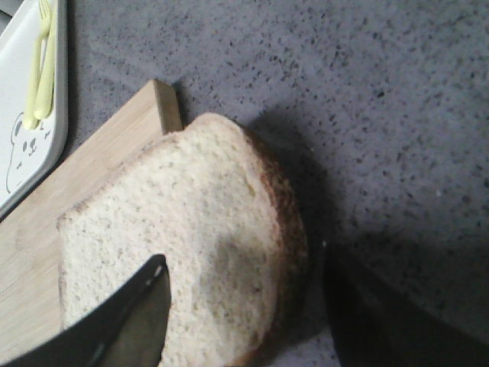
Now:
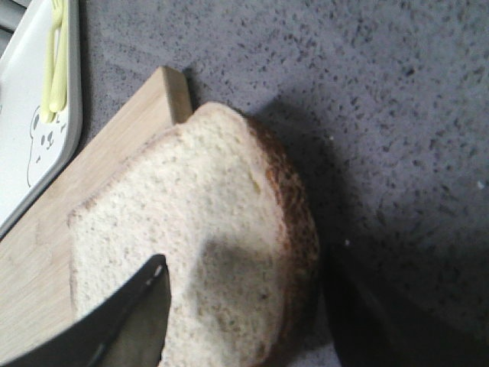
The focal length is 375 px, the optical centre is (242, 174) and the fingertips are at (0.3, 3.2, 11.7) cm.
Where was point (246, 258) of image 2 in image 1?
[241, 255]
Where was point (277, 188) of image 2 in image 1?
[271, 191]
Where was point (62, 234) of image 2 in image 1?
[45, 238]
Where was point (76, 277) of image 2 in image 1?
[65, 279]
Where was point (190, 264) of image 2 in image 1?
[186, 262]
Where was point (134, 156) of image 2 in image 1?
[130, 161]
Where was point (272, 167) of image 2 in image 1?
[266, 173]
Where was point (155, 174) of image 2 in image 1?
[151, 178]
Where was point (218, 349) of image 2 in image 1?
[213, 340]
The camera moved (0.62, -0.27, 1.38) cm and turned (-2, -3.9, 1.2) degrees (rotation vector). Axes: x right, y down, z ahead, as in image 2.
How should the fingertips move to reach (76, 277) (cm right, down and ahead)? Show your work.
In image 1: (65, 279)
Lens distortion: small
Corrected for the turn = (65, 279) rotated by (2, 3.9, -1.2) degrees = (99, 266)
Parallax in x = 99 − 76 = 23 px
Pixels from centre = 99 − 242 = -143 px
Depth = (focal length × move right − pixels from centre × move ahead) ÷ parallax = (375 × 0.62 − (-143) × 1.38) ÷ 23 = (232.5 − (-197.34)) ÷ 23 = 429.84 ÷ 23 = 18.7 cm
Right of the camera = (x − centre x) × depth ÷ focal length = (76 − 242) × 18.7 ÷ 375 = -8.3 cm
Down from the camera = (y − centre y) × depth ÷ focal length = (277 − 174) × 18.7 ÷ 375 = 5.1 cm
From the fingertips = (right, down, depth) − fingertips = (-8.3, 5.1, 18.7) − (0.3, 3.2, 11.7) = (-8.6, 1.9, 7.0) cm
Would closing now pinch that exact spot? no
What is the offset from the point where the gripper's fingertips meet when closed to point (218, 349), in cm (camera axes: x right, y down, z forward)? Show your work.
In image 1: (213, 340)
Lens distortion: small
Corrected for the turn = (213, 340) rotated by (2, 3.9, -1.2) degrees = (242, 324)
Parallax in y = 324 − 349 = -25 px
Pixels from centre = 324 − 174 = 150 px
Depth = (focal length × move down − pixels from centre × move ahead) ÷ parallax = (375 × (-0.27) − 150 × 1.38) ÷ (-25) = (-101.25 − 207) ÷ (-25) = -308.25 ÷ (-25) = 12.3 cm
Right of the camera = (x − centre x) × depth ÷ focal length = (218 − 242) × 12.3 ÷ 375 = -0.8 cm
Down from the camera = (y − centre y) × depth ÷ focal length = (349 − 174) × 12.3 ÷ 375 = 5.7 cm
From the fingertips = (right, down, depth) − fingertips = (-0.8, 5.7, 12.3) − (0.3, 3.2, 11.7) = (-1.1, 2.5, 0.6) cm
Would closing now pinch that exact spot? no
